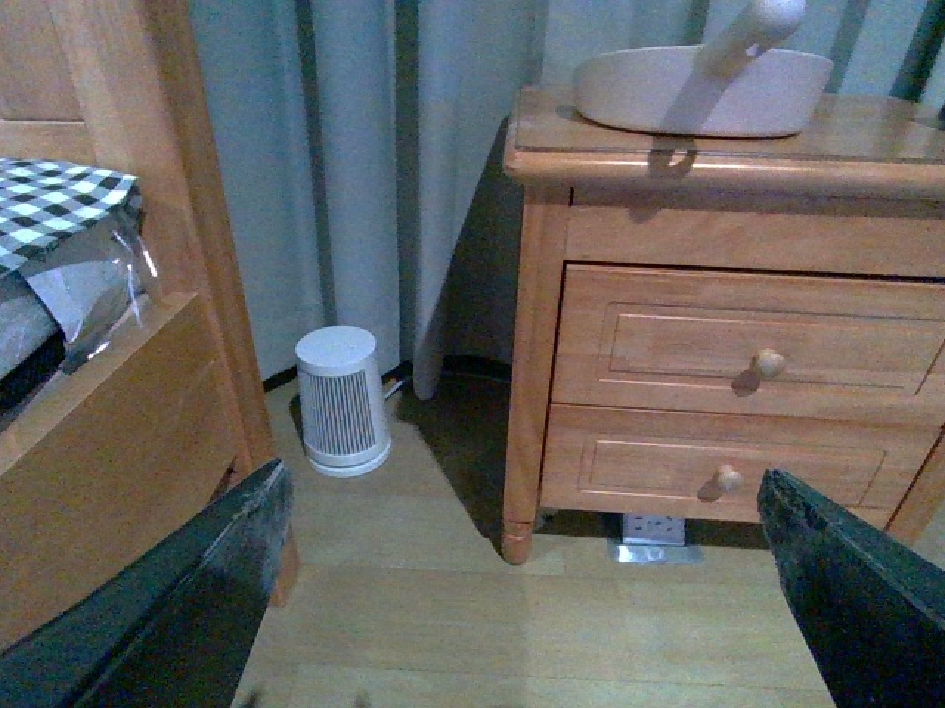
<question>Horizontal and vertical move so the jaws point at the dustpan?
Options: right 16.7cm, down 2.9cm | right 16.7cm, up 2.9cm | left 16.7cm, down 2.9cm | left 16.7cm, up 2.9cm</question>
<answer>right 16.7cm, up 2.9cm</answer>
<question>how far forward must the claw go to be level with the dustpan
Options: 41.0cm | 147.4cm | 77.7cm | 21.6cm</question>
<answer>41.0cm</answer>
